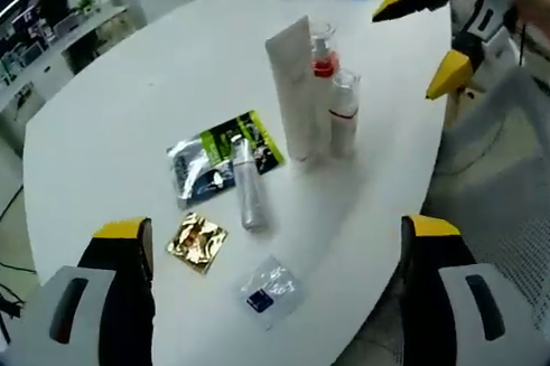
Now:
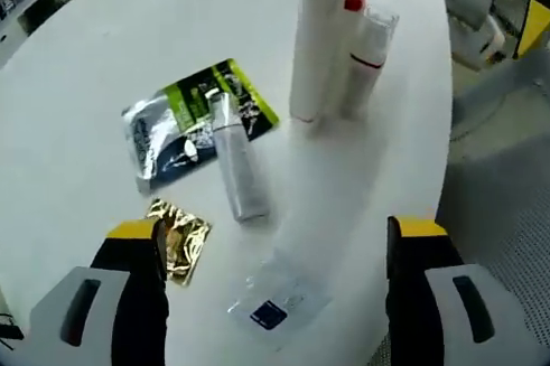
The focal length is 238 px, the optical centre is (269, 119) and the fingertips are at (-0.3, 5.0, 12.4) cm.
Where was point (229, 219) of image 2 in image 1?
[240, 228]
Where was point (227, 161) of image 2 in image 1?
[241, 187]
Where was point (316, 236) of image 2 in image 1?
[303, 244]
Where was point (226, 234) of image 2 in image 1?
[237, 239]
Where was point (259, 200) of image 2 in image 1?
[260, 215]
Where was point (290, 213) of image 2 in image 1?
[285, 226]
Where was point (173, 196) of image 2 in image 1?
[203, 211]
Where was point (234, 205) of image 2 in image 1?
[243, 218]
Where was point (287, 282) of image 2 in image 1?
[277, 277]
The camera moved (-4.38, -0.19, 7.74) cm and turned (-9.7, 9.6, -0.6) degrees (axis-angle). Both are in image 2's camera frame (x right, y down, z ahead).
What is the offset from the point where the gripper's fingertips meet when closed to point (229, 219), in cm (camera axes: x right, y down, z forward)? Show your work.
Match in image 1: (240, 228)
Lens distortion: too large to triangulate
Depth by eye ≈ 18.9 cm
Right of the camera ≈ -3.5 cm
Down from the camera ≈ 8.6 cm
Offset = (right, down, depth) - fingertips = (-3.5, 8.6, 18.9) - (-0.3, 5.0, 12.4) = (-3.2, 3.6, 6.5) cm
If I closed now, would that point be between the fingertips? no
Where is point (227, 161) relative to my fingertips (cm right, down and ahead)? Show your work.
Match in image 1: (241, 187)
Lens distortion: small
Without the rotation = (241, 187) rotated by (9.7, -9.6, 0.6) degrees = (200, 146)
Parallax in x = 200 - 227 = -27 px
Pixels from centre = 200 - 269 = -69 px
Depth = (focal length * move right - pixels from centre * move ahead) / parallax = (238 * (-4.38) - (-69) * 7.74) / (-27) = (-1042.44 - (-534.06)) / (-27) = -508.38 / (-27) = 18.8 cm
Right of the camera = (x - centre x) * depth / focal length = (227 - 269) * 18.8 / 238 = -3.3 cm
Down from the camera = (y - centre y) * depth / focal length = (161 - 119) * 18.8 / 238 = 3.3 cm
Offset = (right, down, depth) - fingertips = (-3.3, 3.3, 18.8) - (-0.3, 5.0, 12.4) = (-3.0, -1.7, 6.4) cm
If I closed now, would that point be between the fingertips? no
